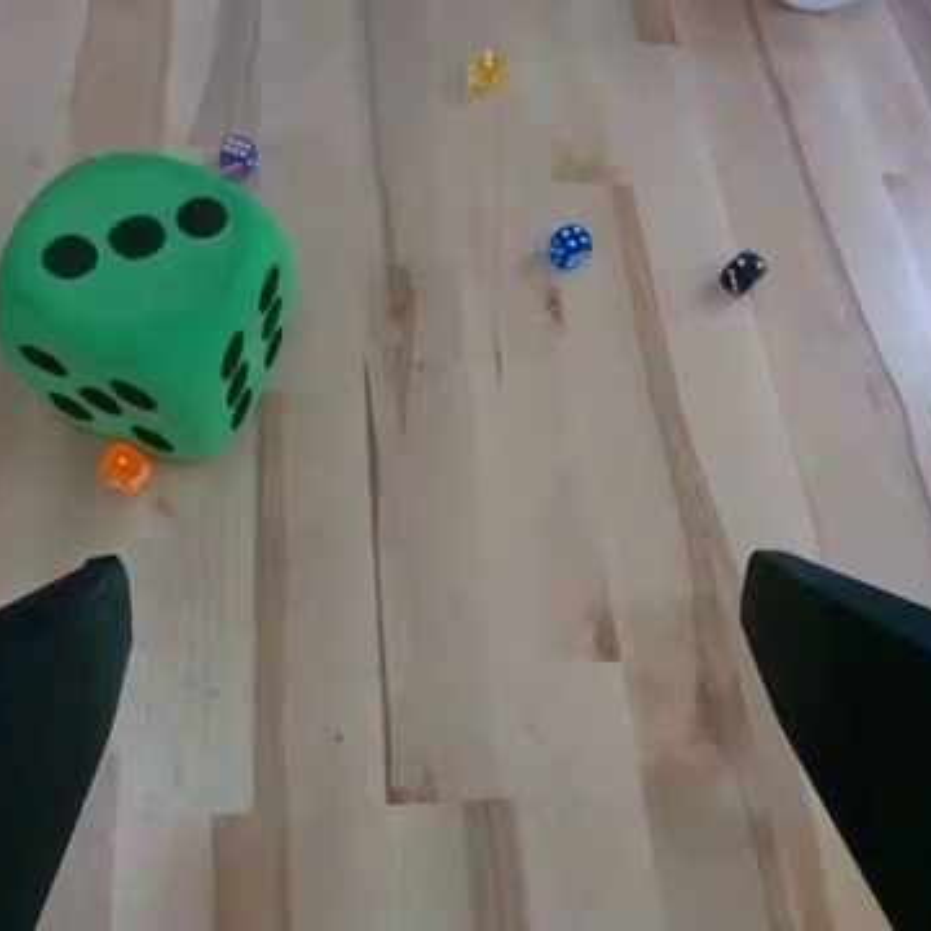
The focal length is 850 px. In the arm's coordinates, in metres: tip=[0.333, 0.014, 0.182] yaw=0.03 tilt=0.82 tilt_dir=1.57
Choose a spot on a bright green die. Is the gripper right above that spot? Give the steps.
Bright green die: at (146, 280)
Spot straight below the gripper: (393, 773)
Offset right in the picture ~ -0.078 m
Offset up in the picture ~ 0.130 m
Picture right, in the arm's axes = (cos(yaw), sin(yaw)) = (cos(0.03), sin(0.03)) = (1.000, 0.030)
Picture up, in the arm's axes = (-sin(yaw), cos(yaw)) = (-0.030, 1.000)
Move = offset right * picture right + offset up * picture up = -0.078 * (1.000, 0.030) + 0.130 * (-0.030, 1.000) = (-0.082, 0.128) m
Goal = tip + move = (0.333, 0.014) + (-0.082, 0.128) = (0.251, 0.142) m
Length of the move = sqrt((-0.082)**2 + 0.128**2) = 0.152 m
Lined up (within 0.02 m)? 0.152 >= 0.02, so no
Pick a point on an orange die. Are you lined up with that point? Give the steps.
Orange die: at (122, 466)
Spot straight below the gripper: (393, 773)
Offset right in the picture ~ -0.098 m
Offset up in the picture ~ 0.101 m
Picture right, in the arm's axes = (cos(yaw), sin(yaw)) = (cos(0.03), sin(0.03)) = (1.000, 0.030)
Picture up, in the arm's axes = (-sin(yaw), cos(yaw)) = (-0.030, 1.000)
Move = offset right * picture right + offset up * picture up = -0.098 * (1.000, 0.030) + 0.101 * (-0.030, 1.000) = (-0.101, 0.098) m
Goal = tip + move = (0.333, 0.014) + (-0.101, 0.098) = (0.232, 0.112) m
Length of the move = sqrt((-0.101)**2 + 0.098**2) = 0.141 m
Lined up (within 0.02 m)? 0.141 >= 0.02, so no
